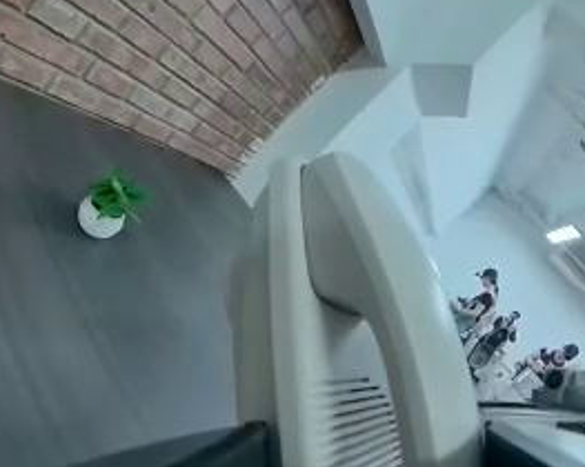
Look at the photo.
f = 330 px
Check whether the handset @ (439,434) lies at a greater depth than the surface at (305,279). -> no
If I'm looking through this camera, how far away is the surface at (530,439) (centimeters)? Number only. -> 6.0
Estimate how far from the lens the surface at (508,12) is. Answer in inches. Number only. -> 35.6
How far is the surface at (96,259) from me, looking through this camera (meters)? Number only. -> 0.433
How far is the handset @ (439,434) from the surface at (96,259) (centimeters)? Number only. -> 47.1
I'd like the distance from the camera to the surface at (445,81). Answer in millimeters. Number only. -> 1084
